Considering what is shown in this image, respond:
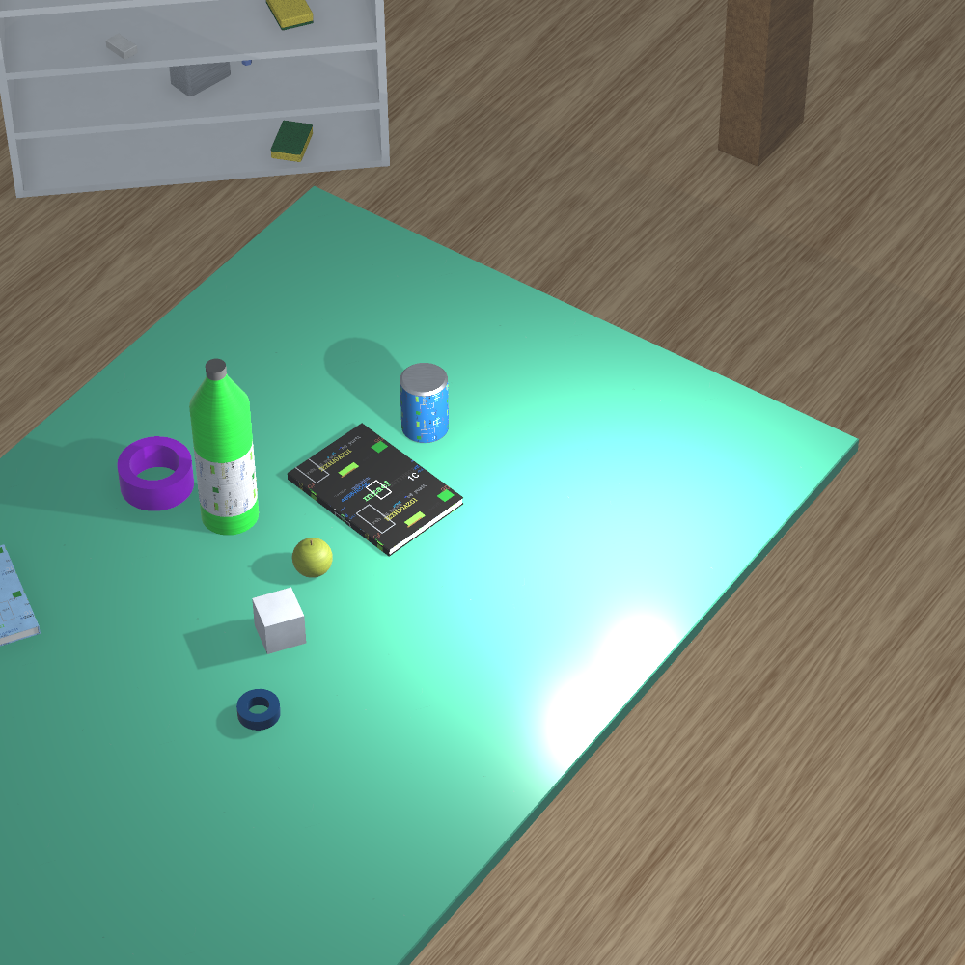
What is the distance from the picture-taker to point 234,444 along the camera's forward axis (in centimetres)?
436.5

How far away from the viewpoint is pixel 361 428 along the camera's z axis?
15.199 ft

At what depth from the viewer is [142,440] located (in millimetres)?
4570

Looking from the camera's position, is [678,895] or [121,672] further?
[678,895]

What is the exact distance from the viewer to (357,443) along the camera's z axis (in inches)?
181.51

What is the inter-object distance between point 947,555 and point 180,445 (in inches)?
64.41

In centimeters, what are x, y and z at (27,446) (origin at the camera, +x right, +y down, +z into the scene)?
(-70.9, -5.6, 463.1)

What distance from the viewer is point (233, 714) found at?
13.939 feet

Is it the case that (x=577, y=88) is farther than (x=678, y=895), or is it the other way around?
(x=577, y=88)

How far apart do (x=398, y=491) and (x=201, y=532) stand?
0.305 m

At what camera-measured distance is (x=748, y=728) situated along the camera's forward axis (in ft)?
17.126

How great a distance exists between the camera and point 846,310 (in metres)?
5.977

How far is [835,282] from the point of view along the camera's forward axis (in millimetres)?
6036

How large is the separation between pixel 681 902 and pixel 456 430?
3.015 feet

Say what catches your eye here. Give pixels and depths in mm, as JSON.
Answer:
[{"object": "cube", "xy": [279, 620], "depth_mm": 4293}, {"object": "can", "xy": [424, 402], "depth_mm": 4562}]

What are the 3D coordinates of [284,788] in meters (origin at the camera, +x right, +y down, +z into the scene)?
(-0.277, 0.428, 4.154)

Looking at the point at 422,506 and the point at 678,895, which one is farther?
the point at 678,895

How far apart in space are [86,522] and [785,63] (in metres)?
2.265
